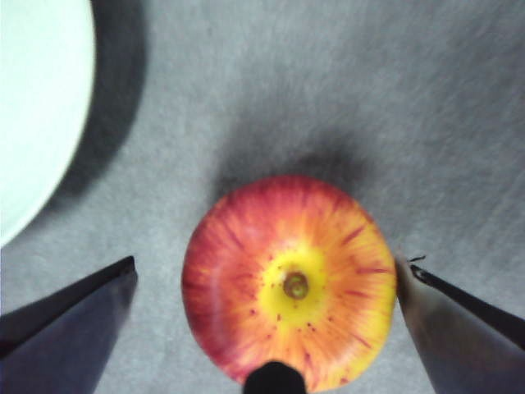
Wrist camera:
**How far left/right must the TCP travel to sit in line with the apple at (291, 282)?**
Approximately 7 mm right.

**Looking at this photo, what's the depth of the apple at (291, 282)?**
107 mm.

